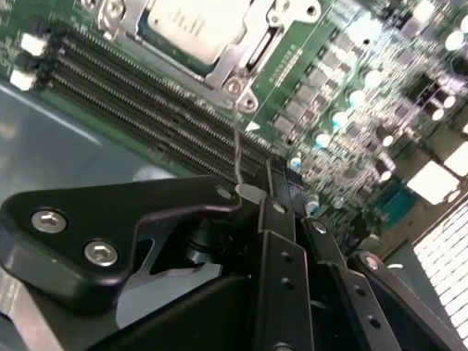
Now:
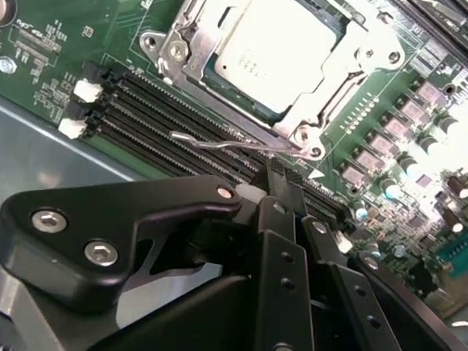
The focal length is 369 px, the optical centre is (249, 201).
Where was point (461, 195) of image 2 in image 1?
[385, 143]
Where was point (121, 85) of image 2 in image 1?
[68, 42]
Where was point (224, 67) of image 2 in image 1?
[156, 21]
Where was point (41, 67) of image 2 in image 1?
out of view
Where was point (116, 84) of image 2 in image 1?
[60, 40]
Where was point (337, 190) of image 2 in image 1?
[274, 142]
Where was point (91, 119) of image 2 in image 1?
[40, 72]
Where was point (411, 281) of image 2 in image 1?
[350, 231]
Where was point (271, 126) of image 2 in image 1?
[204, 78]
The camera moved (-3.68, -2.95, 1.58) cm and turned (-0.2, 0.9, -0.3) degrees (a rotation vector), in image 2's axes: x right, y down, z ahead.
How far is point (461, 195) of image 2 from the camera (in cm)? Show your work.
Same point in image 1: (385, 143)
Lens distortion: small
Without the rotation = (385, 143) rotated by (0.2, -0.9, 0.3) degrees = (379, 143)
Shift in x = 379 - 461 = -82 px
Pixels from centre = 379 - 249 = 130 px
Depth = (focal length * move right - pixels from centre * move ahead) / shift = (369 * (-3.68) - 130 * 1.58) / (-82) = (-1357.92 - 205.4) / (-82) = -1563.32 / (-82) = 19.1 cm
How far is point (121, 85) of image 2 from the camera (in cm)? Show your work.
Same point in image 1: (68, 42)
Lens distortion: small
Without the rotation = (68, 42) rotated by (0.2, -0.9, 0.3) degrees = (61, 38)
Shift in x = 61 - 121 = -60 px
Pixels from centre = 61 - 249 = -188 px
Depth = (focal length * move right - pixels from centre * move ahead) / shift = (369 * (-3.68) - (-188) * 1.58) / (-60) = (-1357.92 - (-297.04)) / (-60) = -1060.88 / (-60) = 17.7 cm
